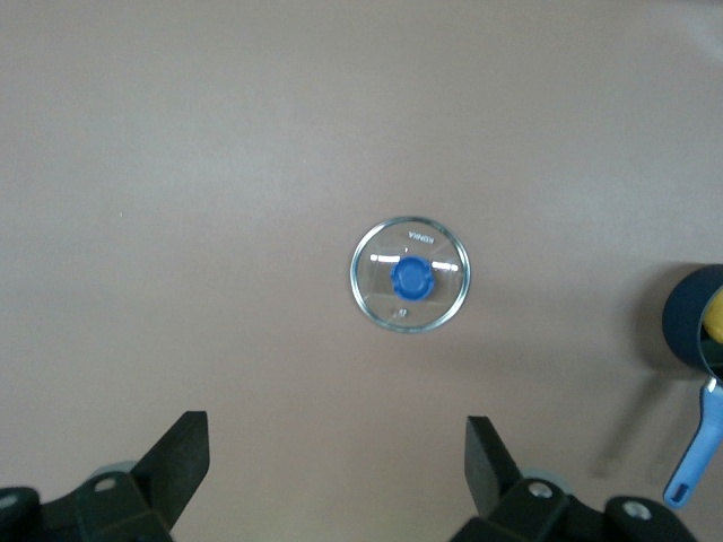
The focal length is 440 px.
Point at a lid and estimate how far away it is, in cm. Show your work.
Location: (409, 276)
Edge pixels: (350, 274), (469, 274)
Size in the image = 469 - 350 = 119 px
Physical size ≈ 17.4 cm
Distance = focal length · physical size / size in the image = 440 · 17.4 / 119 = 64.3 cm
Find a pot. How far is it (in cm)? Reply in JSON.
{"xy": [690, 335], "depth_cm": 56.5}
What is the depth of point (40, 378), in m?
0.686
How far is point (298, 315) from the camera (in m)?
0.660
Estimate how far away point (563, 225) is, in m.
0.631
